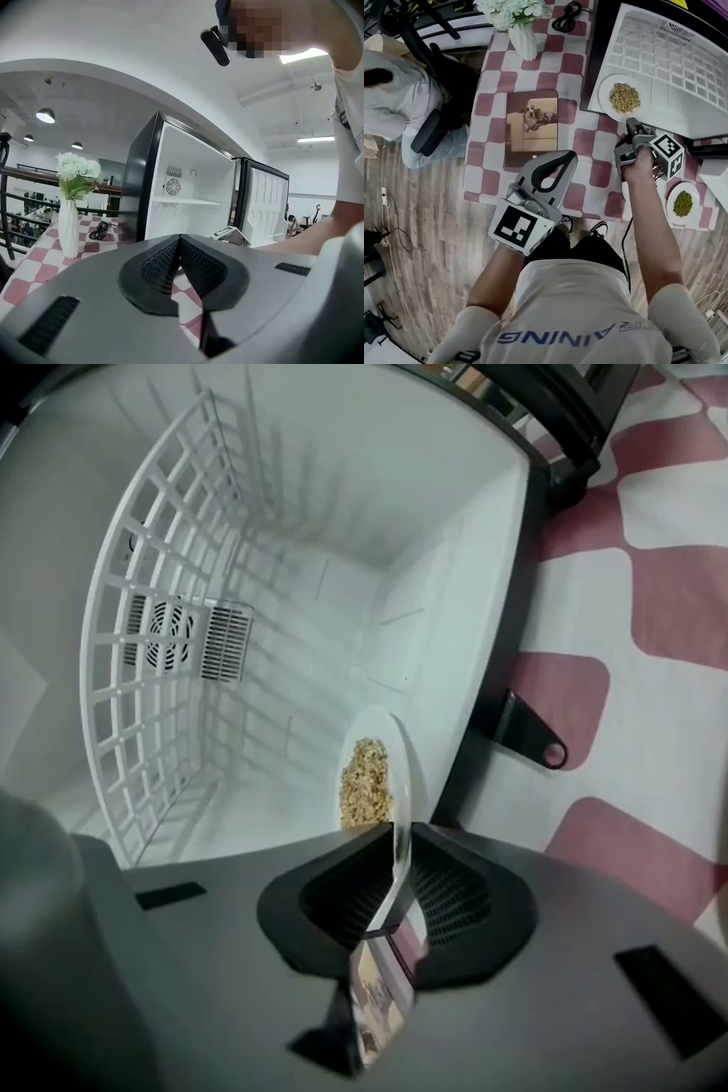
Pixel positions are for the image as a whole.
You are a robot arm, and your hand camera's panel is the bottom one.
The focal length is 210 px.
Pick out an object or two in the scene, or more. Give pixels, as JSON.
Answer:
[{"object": "plate", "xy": [384, 729]}]

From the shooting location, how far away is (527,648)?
112mm

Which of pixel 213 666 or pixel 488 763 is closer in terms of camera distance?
pixel 488 763

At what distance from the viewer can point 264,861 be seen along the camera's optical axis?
70 millimetres

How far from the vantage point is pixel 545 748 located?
0.08m

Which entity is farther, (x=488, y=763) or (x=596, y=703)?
(x=488, y=763)

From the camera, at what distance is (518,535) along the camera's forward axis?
0.237 ft

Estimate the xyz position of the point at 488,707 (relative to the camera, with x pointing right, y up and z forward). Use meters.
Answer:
(0.066, 0.011, 0.103)

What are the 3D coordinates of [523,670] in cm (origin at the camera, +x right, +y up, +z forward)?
(10.4, 3.8, 11.4)

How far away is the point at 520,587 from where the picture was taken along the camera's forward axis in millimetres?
83

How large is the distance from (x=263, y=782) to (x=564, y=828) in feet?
1.08

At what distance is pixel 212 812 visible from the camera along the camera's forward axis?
220 millimetres

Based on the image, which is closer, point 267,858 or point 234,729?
point 267,858

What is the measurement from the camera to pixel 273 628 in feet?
0.81

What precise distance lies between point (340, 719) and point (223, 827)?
191 millimetres

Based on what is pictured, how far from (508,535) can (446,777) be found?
138 mm

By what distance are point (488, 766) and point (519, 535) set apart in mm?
147

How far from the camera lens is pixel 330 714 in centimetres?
29.5
